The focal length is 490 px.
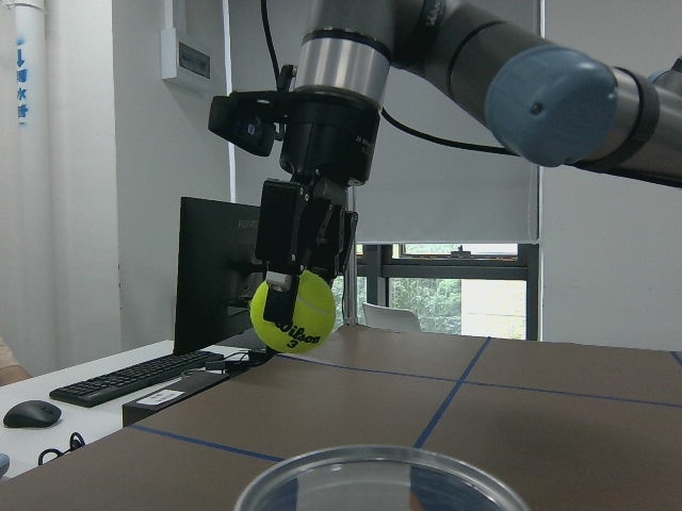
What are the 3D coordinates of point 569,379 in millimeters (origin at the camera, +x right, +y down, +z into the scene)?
(420, 224, 909)

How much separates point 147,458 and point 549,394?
630 millimetres

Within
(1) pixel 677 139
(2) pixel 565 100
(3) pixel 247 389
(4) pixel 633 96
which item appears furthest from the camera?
(3) pixel 247 389

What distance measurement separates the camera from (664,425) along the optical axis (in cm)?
70.0

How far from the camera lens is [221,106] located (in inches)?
15.50

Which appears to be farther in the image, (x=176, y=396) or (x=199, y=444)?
(x=176, y=396)

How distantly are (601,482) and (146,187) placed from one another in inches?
87.16

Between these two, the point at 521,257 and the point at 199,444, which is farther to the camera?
the point at 521,257

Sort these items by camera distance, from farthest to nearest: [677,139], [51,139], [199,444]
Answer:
[51,139] > [199,444] > [677,139]

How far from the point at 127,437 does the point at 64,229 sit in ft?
6.240

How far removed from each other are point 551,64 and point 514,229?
221.7 centimetres

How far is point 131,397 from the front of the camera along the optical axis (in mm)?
1124

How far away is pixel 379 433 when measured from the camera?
0.679 m

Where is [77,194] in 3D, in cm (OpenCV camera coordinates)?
(-118.7, -28.6, 222.5)

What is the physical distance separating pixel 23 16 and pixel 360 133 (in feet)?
7.930

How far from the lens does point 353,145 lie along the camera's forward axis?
372 mm

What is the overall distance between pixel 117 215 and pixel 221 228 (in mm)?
1299

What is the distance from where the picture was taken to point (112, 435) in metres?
0.672

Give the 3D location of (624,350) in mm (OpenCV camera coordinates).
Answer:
(641, 211, 1115)

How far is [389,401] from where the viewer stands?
80.1 centimetres

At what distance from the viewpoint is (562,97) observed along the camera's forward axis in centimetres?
32.7

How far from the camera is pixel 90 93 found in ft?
7.129

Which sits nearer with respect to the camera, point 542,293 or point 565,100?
point 565,100
